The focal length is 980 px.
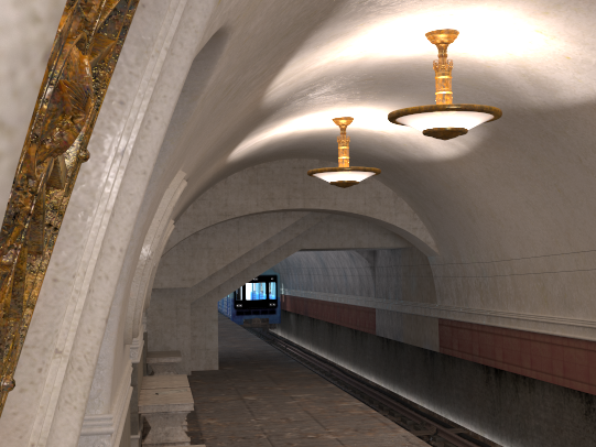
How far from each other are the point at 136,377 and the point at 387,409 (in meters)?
10.5

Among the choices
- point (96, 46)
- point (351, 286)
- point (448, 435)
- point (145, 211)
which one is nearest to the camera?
point (96, 46)

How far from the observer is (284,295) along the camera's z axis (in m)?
43.1

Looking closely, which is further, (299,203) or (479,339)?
(299,203)

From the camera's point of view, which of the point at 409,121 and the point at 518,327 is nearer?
the point at 409,121

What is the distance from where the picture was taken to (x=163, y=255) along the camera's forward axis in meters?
18.5

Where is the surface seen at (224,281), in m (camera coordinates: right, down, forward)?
(-1.43, 1.13, 19.34)

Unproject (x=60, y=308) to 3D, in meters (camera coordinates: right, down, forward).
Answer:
(-0.29, 0.10, 1.22)

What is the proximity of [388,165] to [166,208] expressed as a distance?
34.6 ft

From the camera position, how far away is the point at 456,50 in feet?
30.1

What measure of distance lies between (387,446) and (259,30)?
22.9 feet

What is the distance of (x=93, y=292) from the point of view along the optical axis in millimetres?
1299

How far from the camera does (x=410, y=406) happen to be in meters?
20.6

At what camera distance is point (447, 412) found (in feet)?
62.1

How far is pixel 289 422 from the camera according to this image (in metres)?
12.7

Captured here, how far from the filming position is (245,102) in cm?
795

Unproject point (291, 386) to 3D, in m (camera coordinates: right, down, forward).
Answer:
(-0.10, 2.75, 16.63)

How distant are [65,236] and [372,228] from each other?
63.9 ft

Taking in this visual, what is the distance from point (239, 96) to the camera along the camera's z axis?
23.3 ft

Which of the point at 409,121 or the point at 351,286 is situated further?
the point at 351,286

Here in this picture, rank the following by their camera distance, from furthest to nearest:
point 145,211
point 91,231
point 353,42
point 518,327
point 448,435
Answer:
point 448,435, point 518,327, point 353,42, point 145,211, point 91,231

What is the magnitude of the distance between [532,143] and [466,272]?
19.5 ft

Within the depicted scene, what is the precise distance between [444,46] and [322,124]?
213 inches
